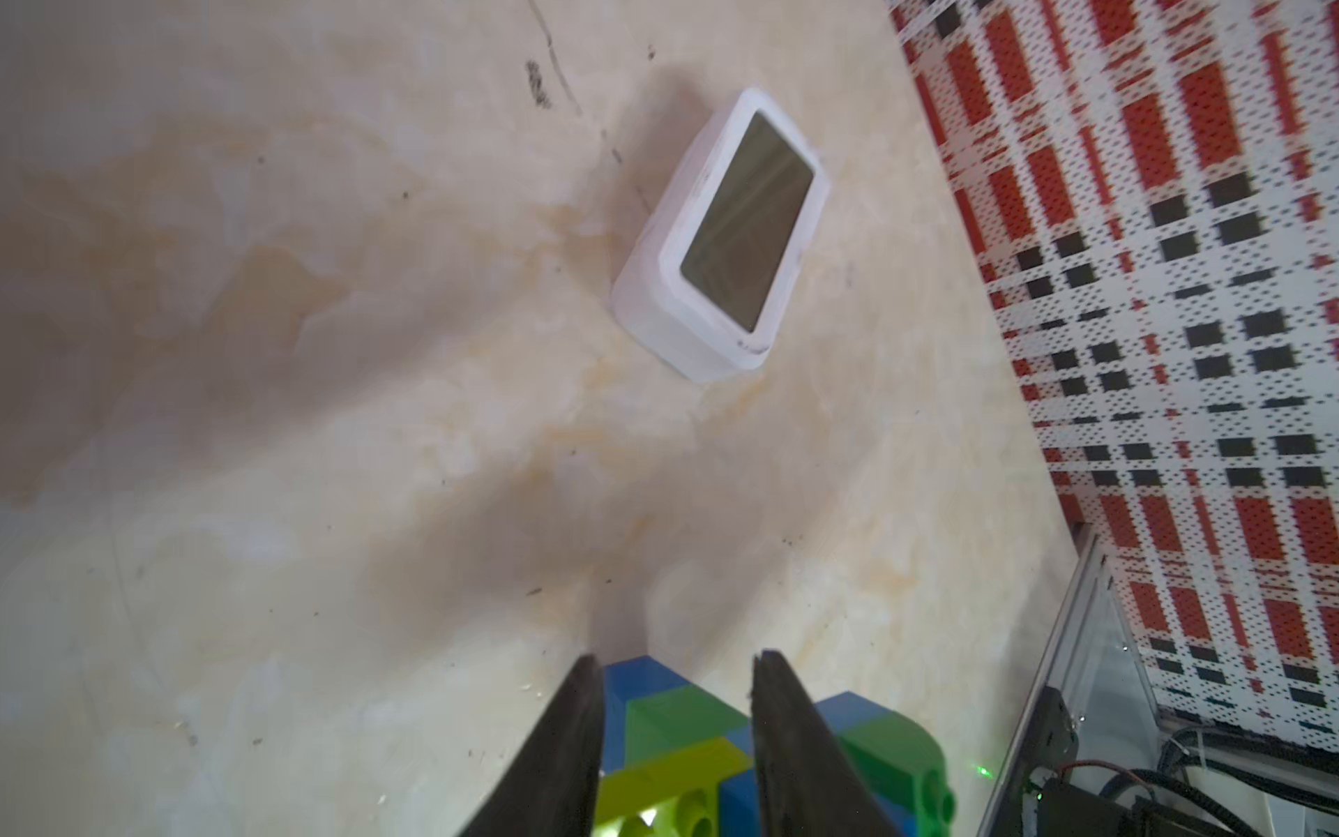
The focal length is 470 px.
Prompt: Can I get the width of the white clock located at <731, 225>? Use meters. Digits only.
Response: 0.078

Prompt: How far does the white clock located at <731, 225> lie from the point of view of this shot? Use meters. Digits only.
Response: 0.224

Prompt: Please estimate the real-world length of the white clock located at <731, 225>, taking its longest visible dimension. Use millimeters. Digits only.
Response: 141

